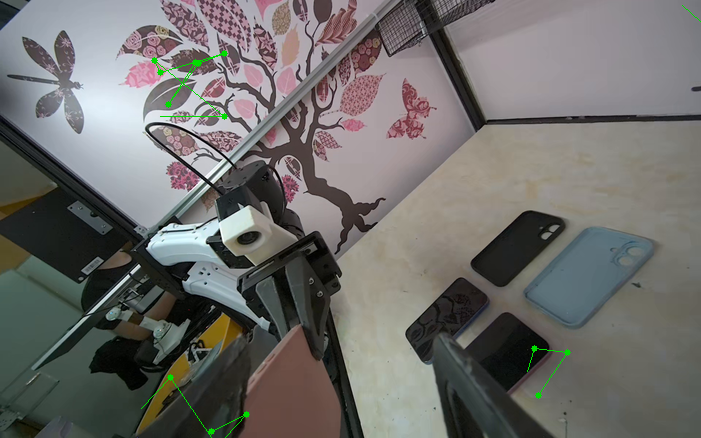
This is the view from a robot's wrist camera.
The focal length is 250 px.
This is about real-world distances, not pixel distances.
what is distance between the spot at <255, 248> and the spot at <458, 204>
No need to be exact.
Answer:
Around 541 millimeters, point to point.
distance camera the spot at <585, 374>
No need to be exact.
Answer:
Roughly 276 millimeters.
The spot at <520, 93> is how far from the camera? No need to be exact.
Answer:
It's roughly 664 millimeters from the lens.
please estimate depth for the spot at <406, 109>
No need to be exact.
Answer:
797 millimeters, roughly.
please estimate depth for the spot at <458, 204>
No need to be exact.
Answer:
607 millimeters or so.
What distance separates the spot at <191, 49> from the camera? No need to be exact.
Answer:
Roughly 632 millimeters.
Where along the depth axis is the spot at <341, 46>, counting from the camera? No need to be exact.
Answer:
I'd estimate 681 millimeters.
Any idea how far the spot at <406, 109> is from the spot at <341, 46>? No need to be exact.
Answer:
Roughly 269 millimeters.
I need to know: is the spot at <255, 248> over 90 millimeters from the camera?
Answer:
Yes.
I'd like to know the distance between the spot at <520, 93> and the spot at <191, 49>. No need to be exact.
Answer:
Around 877 millimeters.
